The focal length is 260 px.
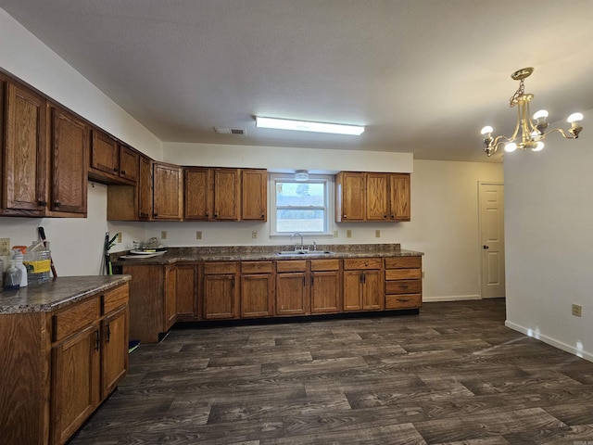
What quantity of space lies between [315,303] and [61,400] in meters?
2.63

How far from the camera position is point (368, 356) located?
257 cm

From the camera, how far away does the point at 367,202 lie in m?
3.99

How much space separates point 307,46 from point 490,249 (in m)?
4.78

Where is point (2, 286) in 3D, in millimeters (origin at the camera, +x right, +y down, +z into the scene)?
(-1769, 382, 1578)

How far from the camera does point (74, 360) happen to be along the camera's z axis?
151cm

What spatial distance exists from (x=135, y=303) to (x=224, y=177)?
1857 millimetres

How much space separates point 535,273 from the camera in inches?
120

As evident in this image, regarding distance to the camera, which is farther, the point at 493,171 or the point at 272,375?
the point at 493,171

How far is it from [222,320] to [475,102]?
143 inches

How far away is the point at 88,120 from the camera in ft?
6.86

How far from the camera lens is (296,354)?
103 inches

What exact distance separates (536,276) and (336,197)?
263 cm

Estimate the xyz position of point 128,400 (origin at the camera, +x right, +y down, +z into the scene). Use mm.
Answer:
(-1233, 1301, 1924)

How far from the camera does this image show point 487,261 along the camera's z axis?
4641 millimetres

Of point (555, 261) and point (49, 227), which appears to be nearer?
point (49, 227)

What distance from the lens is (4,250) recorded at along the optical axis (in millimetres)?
1689

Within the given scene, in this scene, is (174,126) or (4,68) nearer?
(4,68)

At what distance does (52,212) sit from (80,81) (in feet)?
3.42

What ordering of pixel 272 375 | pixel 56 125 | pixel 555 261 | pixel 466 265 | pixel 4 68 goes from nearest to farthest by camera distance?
pixel 4 68
pixel 56 125
pixel 272 375
pixel 555 261
pixel 466 265

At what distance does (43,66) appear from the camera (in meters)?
1.66

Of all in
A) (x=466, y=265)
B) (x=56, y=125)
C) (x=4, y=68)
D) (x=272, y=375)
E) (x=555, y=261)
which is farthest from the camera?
(x=466, y=265)

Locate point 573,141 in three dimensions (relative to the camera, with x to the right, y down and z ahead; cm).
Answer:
(280, -82, 266)
